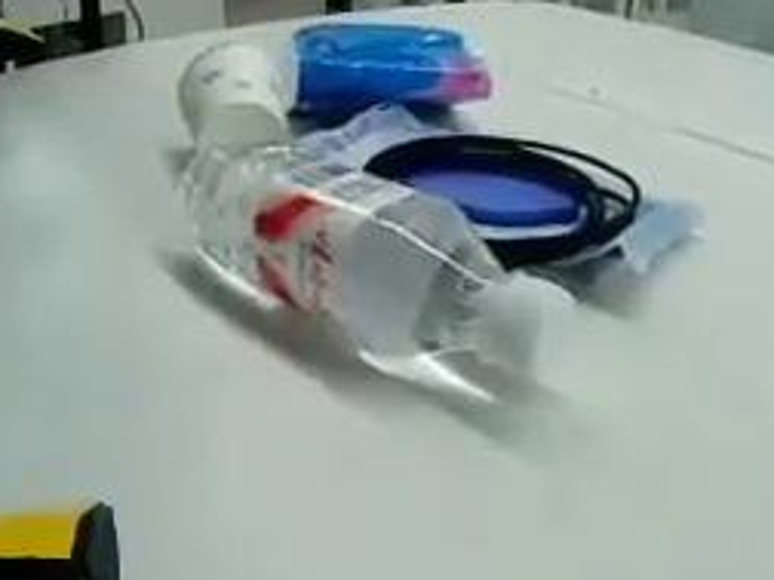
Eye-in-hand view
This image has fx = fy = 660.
Input: When adding a border on one side to centre the white paper cup, which side gets the border, right or left?
Output: left
Input: If you index the photo as a matrix with rows counted from the top, does the bottle located at (348, 247) sit in an earlier row than the white paper cup?
Output: no
Input: Does the bottle located at (348, 247) fall short of being as far from the camera as the white paper cup?
Output: yes
Input: Would a stick that only spans the distance from the camera to the bottle located at (348, 247) be long enough to touch the white paper cup from the camera?
Output: no
Input: In standard image coordinates, where y grows downward, which of the white paper cup or the bottle located at (348, 247) has the smaller y value?
Output: the white paper cup
